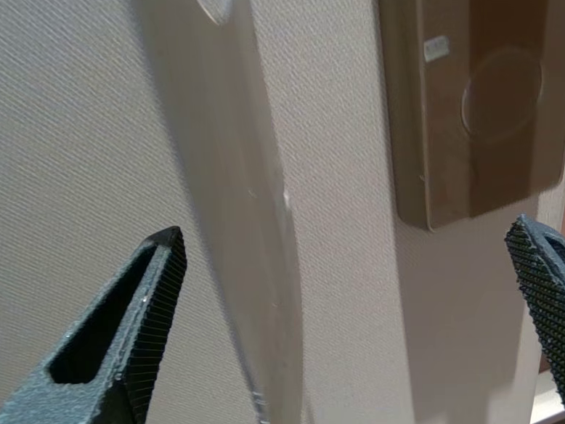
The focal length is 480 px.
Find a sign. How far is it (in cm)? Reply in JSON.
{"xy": [266, 295], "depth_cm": 22.0}
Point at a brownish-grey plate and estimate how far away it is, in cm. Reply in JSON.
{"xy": [480, 105], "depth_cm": 17.4}
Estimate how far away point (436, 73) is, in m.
0.162
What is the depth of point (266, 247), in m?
0.204
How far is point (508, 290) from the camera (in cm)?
27.4
